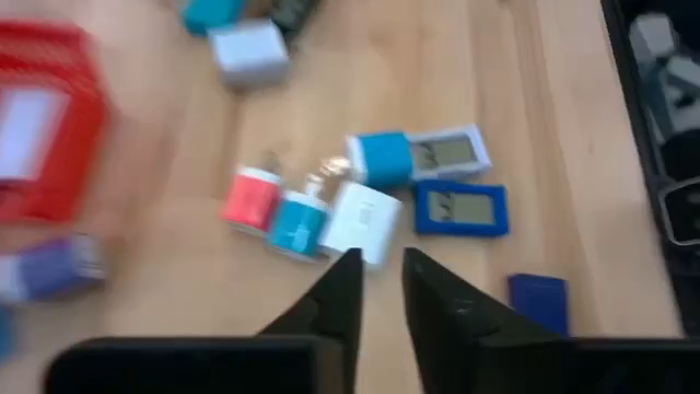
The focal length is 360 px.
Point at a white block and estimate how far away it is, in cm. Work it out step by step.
Pixel: (365, 222)
Endpoints: (330, 213), (390, 237)
Apparent size = sqrt((390 - 330)^2 + (237 - 213)^2) = 65 px
Actual size: about 3.8 cm
Depth = focal length * actual size / apparent size = 360 * 3.8 / 65 = 21.0 cm
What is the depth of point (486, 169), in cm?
25.5
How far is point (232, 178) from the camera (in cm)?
23.7
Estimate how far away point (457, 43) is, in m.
0.305
